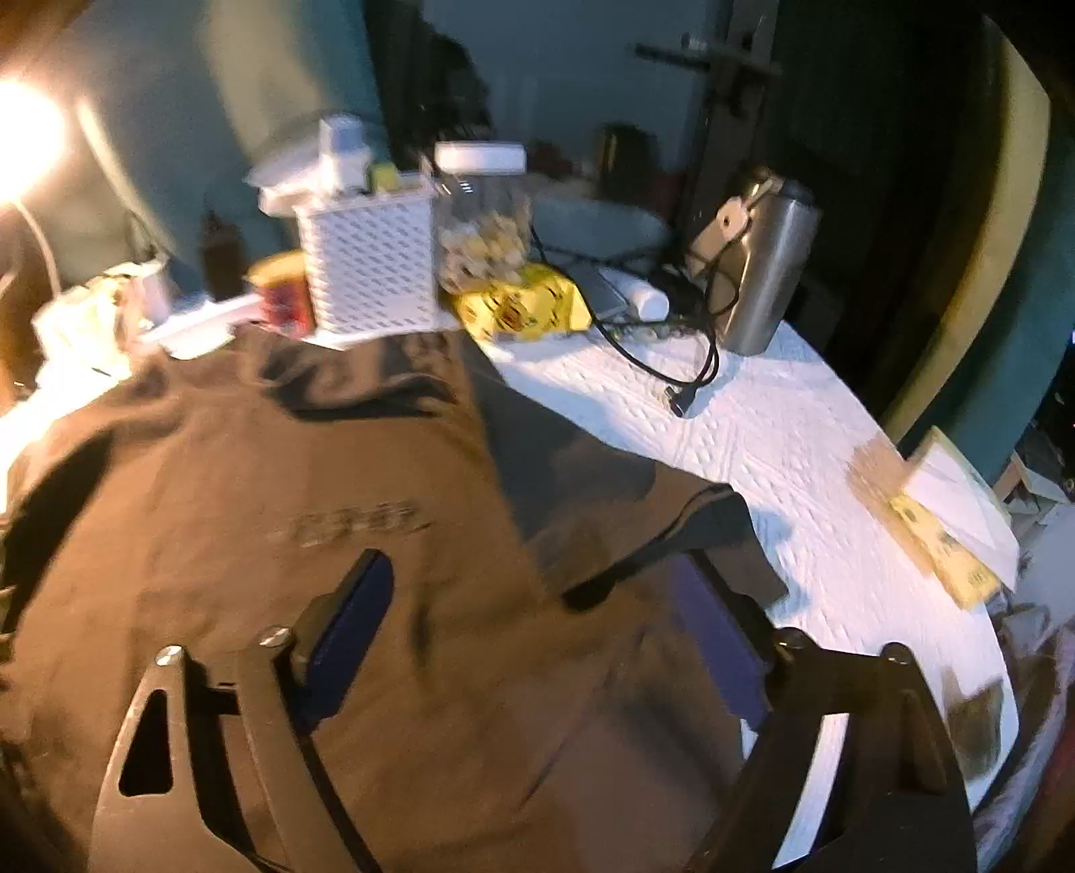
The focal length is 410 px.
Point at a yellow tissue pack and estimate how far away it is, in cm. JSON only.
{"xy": [531, 307], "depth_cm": 29.1}
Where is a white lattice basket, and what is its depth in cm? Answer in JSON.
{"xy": [367, 250], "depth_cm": 25.4}
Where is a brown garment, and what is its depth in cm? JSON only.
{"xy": [531, 714], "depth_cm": 13.5}
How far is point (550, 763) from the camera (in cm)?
12.0
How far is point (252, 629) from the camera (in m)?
0.141
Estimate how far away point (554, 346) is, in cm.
31.3
